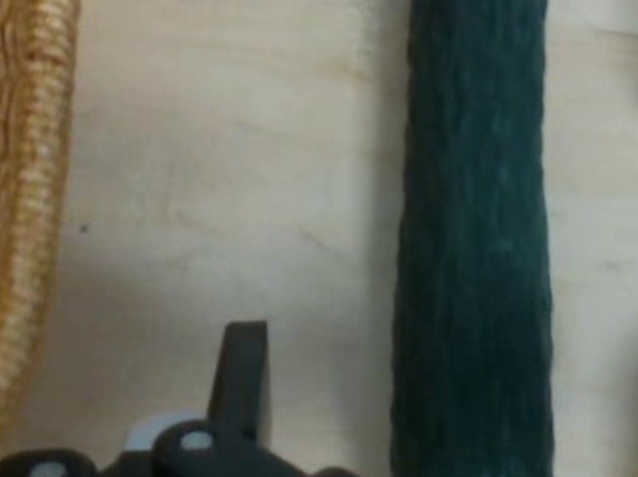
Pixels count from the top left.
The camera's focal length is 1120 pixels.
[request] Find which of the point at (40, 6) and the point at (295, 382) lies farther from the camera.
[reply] point at (295, 382)
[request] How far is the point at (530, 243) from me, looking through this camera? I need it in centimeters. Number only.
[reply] 28.0
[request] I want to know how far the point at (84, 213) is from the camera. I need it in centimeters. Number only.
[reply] 29.9
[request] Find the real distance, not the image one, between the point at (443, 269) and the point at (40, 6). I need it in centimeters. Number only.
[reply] 11.4
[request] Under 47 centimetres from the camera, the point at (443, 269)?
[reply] Yes.
